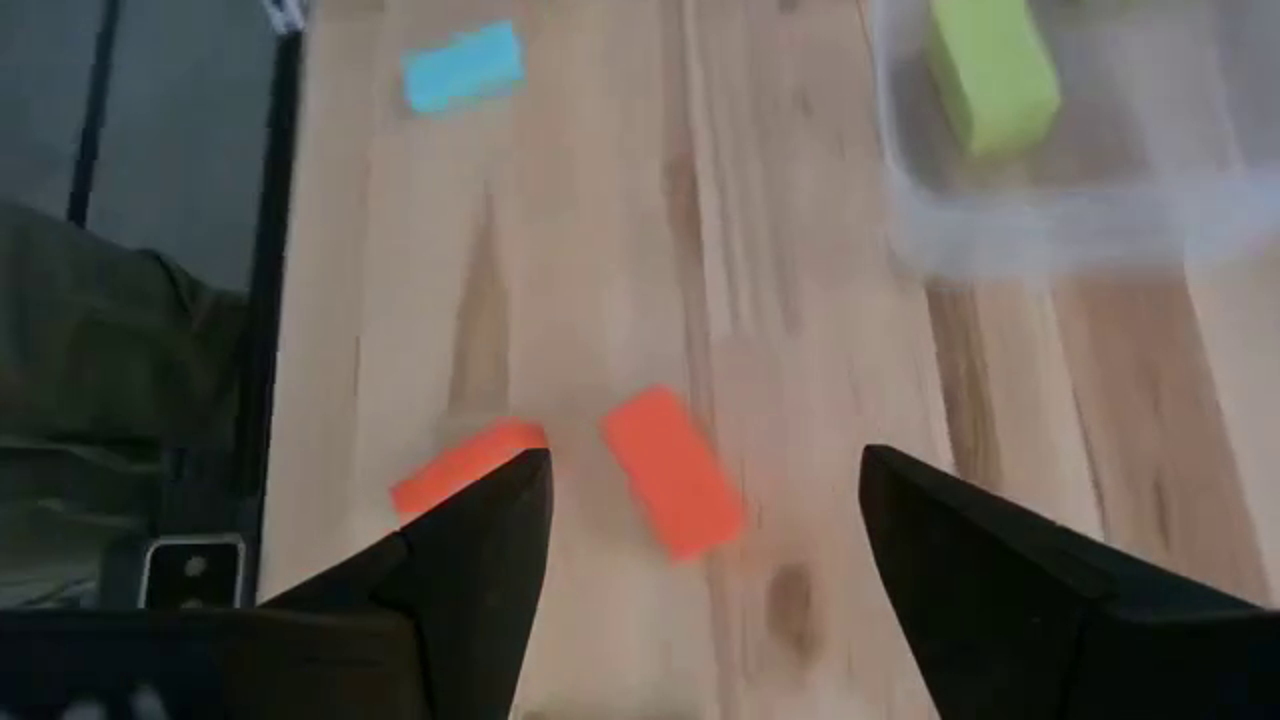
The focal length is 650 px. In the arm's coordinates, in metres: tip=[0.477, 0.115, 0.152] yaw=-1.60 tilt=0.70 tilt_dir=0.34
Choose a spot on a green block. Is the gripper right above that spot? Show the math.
Green block: pixel (989, 53)
Where the gripper would land: (798, 514)
Offset right in the picture ≈ 0.082 m
Offset up in the picture ≈ 0.162 m
Picture right, in the arm's axes = (cos(yaw), sin(yaw)) = (cos(-1.60), sin(-1.60)) = (-0.029, -1.000)
Picture up, in the arm's axes = (-sin(yaw), cos(yaw)) = (1.000, -0.029)
Move = offset right * picture right + offset up * picture up = 0.082 * (-0.029, -1.000) + 0.162 * (1.000, -0.029) = (0.160, -0.087) m
Goal = tip + move = (0.477, 0.115) + (0.160, -0.087) = (0.637, 0.028) m
Distance to move = sqrt(0.160^2 + (-0.087)^2) = 0.182 m
Lined up (within 0.02 m)? 0.182 >= 0.02, so no
